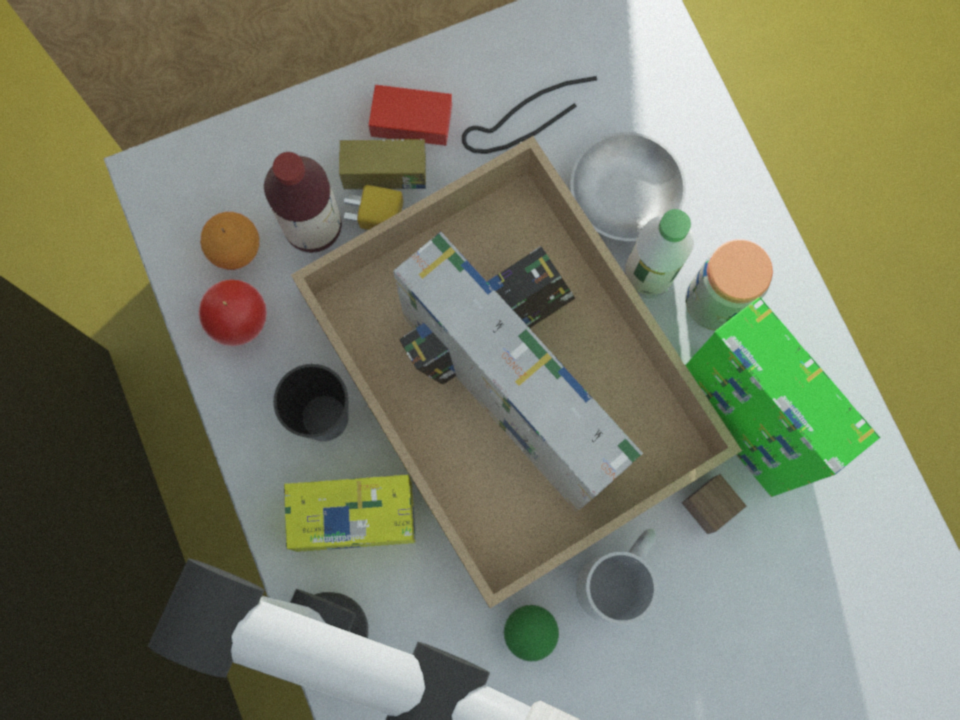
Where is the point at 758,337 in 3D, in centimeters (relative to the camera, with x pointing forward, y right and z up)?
(101.6, 25.3, 2.0)

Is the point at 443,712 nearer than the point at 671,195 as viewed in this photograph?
Yes

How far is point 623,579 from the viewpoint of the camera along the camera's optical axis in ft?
3.870

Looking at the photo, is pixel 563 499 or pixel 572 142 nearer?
pixel 563 499

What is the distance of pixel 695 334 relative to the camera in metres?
1.240

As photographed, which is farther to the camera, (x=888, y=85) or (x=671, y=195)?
(x=888, y=85)

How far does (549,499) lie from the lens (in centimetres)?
119.8

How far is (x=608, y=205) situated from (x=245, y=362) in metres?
0.442

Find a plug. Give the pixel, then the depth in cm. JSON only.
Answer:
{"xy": [374, 206], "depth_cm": 123.2}

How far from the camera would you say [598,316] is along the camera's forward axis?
4.071 ft

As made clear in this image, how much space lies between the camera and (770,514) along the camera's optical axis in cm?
119.9

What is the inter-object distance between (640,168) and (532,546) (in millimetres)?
444

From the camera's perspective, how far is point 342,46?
1.507 m

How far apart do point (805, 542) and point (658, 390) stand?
22.3 centimetres

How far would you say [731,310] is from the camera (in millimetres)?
1150

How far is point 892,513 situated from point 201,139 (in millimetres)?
873

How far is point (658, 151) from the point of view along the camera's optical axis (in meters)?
1.263

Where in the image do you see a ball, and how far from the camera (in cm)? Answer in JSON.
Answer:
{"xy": [531, 633], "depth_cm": 111.6}

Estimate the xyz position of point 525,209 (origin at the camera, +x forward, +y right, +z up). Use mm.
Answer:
(1266, 51, 170)
